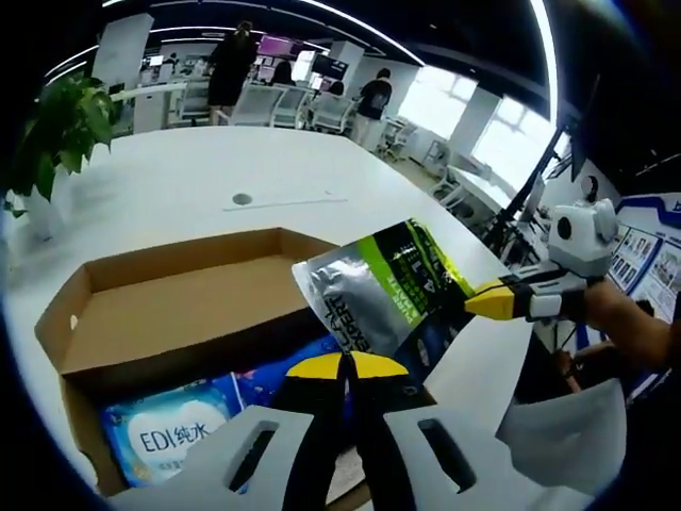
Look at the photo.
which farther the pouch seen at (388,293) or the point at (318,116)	the point at (318,116)
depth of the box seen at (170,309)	0.157 m
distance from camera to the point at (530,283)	0.171 m
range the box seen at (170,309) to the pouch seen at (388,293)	0.196 m
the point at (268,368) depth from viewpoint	0.169 m
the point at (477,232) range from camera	2.211 m
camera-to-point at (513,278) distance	0.184 m
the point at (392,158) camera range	4.419 m
